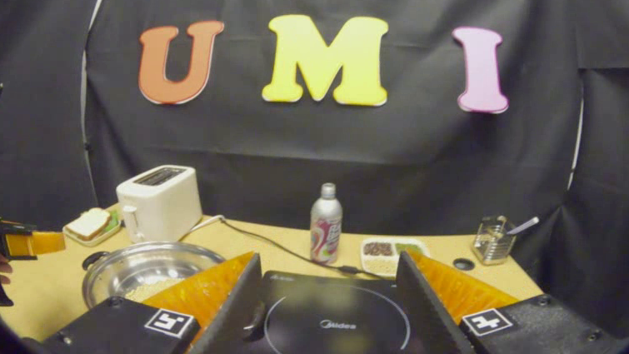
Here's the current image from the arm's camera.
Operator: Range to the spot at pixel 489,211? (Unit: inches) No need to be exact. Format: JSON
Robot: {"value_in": 30}
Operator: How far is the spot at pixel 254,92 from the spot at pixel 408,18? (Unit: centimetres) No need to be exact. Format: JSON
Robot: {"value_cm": 54}
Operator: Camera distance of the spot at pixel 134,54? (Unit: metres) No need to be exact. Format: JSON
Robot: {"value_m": 0.72}
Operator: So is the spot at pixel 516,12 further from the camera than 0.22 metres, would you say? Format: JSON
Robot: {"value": true}
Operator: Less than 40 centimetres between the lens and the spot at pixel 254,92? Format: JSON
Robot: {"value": false}
